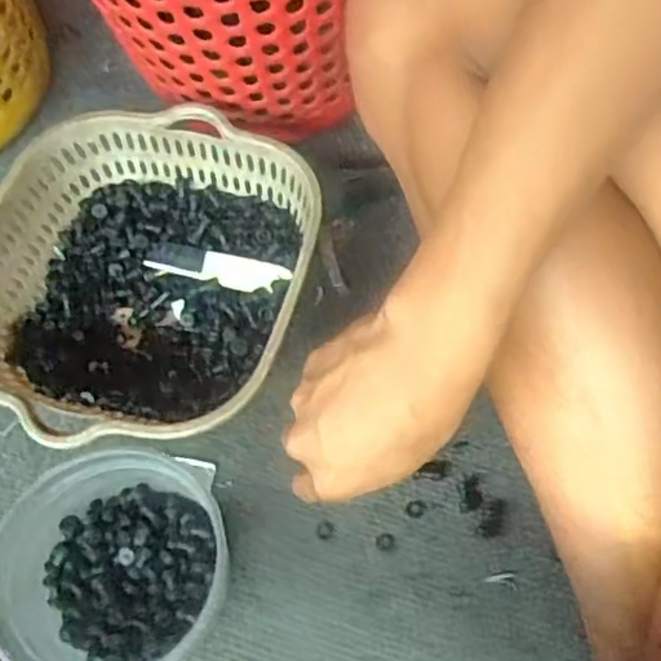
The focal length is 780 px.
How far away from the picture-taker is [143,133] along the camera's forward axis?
0.501 metres

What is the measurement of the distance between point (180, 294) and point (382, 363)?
208 millimetres

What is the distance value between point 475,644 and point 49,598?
0.232 meters

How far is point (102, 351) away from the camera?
0.501 metres

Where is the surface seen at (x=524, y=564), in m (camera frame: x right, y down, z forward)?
(0.110, 0.132, 0.434)

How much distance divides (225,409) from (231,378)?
0.174 feet

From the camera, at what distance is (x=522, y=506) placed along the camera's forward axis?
44.8 cm

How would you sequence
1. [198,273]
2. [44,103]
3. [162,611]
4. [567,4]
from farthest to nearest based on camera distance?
1. [44,103]
2. [198,273]
3. [162,611]
4. [567,4]

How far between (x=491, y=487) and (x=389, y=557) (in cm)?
7.1

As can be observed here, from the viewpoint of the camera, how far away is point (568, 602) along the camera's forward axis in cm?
42.3

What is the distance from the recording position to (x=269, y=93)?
49.7 cm

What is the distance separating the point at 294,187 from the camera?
18.94 inches

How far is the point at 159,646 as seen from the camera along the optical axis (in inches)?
16.37

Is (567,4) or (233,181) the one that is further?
(233,181)

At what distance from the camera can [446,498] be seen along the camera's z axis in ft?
1.492

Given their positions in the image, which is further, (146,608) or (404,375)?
(146,608)

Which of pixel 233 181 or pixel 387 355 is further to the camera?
pixel 233 181

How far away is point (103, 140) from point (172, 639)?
30.3 centimetres

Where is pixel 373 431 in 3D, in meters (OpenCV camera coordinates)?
(0.020, 0.047, 0.360)

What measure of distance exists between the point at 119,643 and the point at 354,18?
345 mm

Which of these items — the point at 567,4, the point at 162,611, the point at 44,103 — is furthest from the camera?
the point at 44,103

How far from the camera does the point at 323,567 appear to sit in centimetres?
44.8

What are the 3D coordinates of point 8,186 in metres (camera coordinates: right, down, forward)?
(-0.195, -0.088, 0.491)
